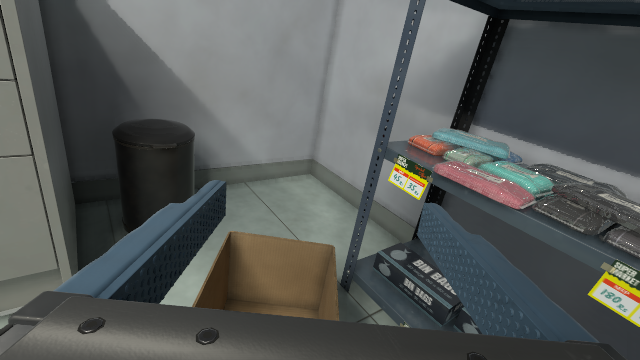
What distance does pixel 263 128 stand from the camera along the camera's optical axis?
1.56 m

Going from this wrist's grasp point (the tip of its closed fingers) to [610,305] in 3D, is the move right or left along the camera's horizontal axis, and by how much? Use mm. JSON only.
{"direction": "right", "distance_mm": 452}

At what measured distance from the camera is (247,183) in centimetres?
162.0

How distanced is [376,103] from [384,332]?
1.39m

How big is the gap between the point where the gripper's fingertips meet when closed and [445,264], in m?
0.08

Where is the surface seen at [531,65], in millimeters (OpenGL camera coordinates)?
(607, 329, -898)

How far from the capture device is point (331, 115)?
5.422ft

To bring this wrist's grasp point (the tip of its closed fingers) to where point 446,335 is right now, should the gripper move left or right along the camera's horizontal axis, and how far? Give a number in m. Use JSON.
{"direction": "right", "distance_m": 0.027}

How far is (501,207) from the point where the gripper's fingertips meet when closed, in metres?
0.53

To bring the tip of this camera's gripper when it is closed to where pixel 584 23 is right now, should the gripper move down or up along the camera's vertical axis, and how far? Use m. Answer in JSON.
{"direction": "up", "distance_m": 0.400}

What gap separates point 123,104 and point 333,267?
39.64 inches

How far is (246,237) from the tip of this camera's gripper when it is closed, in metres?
0.67

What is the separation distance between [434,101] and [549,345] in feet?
3.91

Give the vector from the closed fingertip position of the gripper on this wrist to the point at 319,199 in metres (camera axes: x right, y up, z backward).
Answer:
(-0.005, -0.080, -1.382)

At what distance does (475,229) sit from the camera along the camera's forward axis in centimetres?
109.0

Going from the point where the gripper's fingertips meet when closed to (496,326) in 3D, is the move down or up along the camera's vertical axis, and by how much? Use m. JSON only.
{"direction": "down", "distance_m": 0.036}

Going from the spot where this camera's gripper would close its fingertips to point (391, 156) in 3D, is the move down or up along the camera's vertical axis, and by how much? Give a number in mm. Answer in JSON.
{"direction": "up", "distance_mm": 80}

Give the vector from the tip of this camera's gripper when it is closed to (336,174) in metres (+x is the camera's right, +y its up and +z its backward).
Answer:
(0.086, 0.049, -1.470)

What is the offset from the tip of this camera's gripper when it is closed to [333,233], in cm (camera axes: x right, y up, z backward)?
(5.5, -20.8, -112.3)

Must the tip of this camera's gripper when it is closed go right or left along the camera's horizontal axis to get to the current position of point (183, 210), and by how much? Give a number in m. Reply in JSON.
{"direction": "left", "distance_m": 0.068}
